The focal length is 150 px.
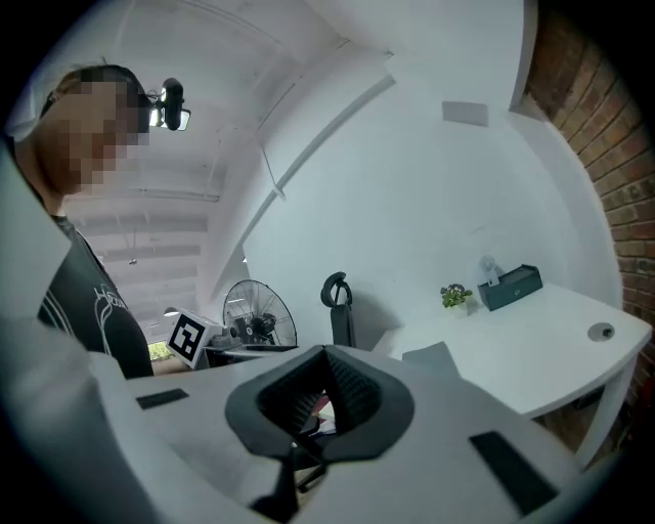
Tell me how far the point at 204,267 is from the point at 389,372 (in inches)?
182.33

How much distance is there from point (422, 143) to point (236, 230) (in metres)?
2.068

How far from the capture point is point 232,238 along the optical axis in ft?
6.299

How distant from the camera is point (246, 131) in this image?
1.318m

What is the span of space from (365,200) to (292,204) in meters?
0.647

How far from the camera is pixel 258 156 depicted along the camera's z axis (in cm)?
142.3

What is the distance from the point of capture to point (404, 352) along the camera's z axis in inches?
18.60

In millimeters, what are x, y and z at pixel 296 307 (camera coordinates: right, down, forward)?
(-271, 370, 1261)

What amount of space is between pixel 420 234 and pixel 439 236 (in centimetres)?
9.1

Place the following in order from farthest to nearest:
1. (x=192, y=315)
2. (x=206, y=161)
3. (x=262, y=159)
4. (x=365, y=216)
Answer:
(x=206, y=161), (x=262, y=159), (x=365, y=216), (x=192, y=315)

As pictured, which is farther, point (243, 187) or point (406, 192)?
point (243, 187)

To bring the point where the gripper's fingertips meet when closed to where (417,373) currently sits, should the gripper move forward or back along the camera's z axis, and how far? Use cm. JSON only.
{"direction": "back", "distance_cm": 4.2}

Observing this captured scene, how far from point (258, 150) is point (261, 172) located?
0.300 m

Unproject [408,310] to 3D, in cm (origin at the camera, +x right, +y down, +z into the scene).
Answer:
(41.3, 24.0, 72.2)

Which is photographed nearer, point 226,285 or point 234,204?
point 234,204

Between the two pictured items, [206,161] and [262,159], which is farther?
[206,161]

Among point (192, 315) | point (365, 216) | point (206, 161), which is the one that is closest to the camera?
point (192, 315)

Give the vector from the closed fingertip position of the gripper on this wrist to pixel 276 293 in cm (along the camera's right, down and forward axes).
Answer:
(-48.7, 23.0, 131.7)

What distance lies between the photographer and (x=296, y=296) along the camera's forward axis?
1250mm

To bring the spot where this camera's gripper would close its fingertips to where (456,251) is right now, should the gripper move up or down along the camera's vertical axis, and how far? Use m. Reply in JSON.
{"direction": "up", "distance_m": 0.109}

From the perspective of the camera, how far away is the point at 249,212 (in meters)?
1.574

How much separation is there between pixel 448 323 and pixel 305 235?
1011mm

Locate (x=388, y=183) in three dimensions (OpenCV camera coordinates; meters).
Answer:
(0.319, -0.426, 0.736)

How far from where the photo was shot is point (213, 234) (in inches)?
101.26

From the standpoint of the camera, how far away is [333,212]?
3.161 ft

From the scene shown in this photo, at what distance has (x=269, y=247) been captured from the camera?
1441 mm

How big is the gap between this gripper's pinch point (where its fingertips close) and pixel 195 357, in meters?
0.179
